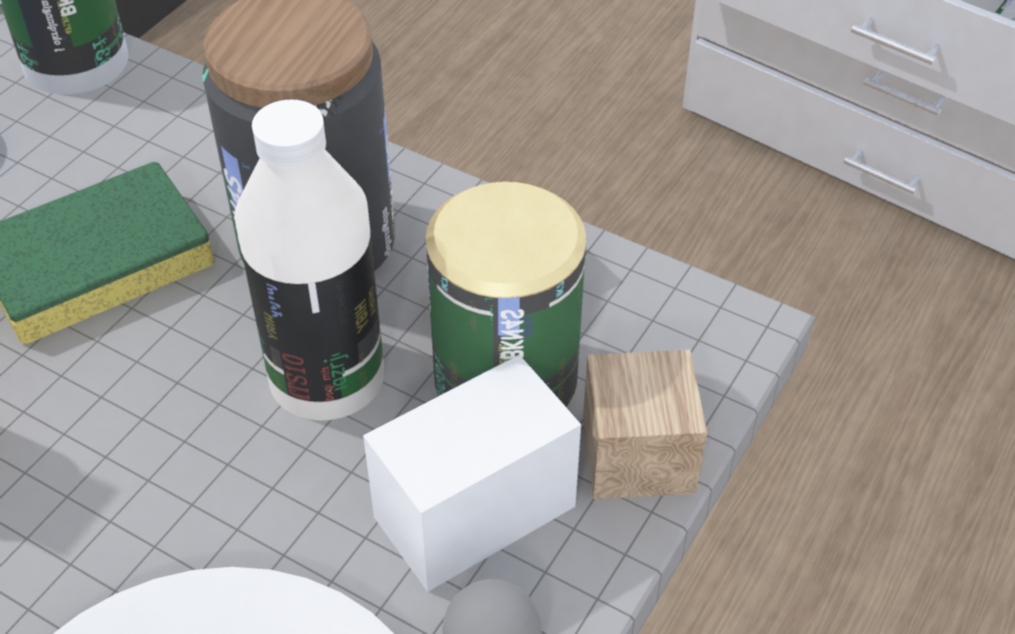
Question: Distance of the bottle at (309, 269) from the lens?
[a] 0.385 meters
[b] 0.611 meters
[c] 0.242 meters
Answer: b

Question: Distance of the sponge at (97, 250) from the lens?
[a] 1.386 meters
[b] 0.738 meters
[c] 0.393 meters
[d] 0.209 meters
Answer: b

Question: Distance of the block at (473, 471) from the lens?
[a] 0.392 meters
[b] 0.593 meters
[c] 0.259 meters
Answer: b

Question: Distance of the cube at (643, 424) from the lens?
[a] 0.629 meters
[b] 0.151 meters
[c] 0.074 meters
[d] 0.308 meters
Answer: a

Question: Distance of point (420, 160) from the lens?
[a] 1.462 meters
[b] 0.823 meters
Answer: b

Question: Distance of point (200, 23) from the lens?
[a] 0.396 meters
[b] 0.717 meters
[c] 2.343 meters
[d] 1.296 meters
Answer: c

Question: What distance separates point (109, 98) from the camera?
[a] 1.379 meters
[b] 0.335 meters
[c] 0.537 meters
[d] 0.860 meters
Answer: d

